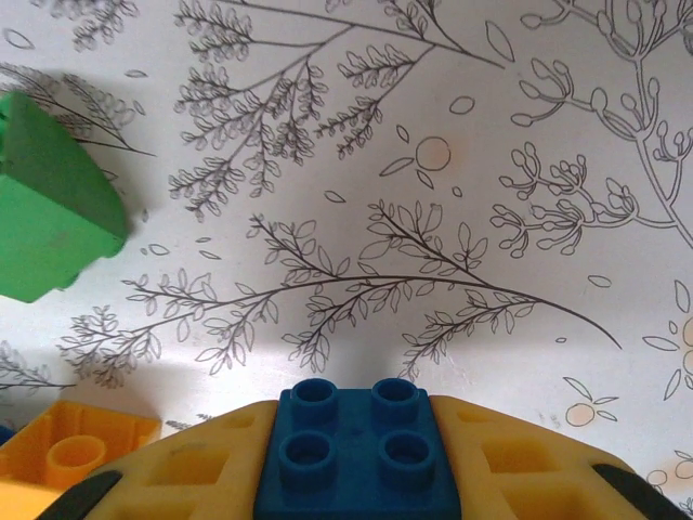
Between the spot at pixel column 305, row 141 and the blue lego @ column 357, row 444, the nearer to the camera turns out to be the blue lego @ column 357, row 444.
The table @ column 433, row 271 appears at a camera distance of 11.7 centimeters.
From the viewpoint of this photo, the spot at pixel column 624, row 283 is 11.7 centimeters away.
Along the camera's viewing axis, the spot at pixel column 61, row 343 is 12.1 centimeters out.
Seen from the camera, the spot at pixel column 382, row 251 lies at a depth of 11.5 centimeters.
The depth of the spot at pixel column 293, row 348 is 12.2 centimeters.
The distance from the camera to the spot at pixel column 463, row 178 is 11.1 centimeters.
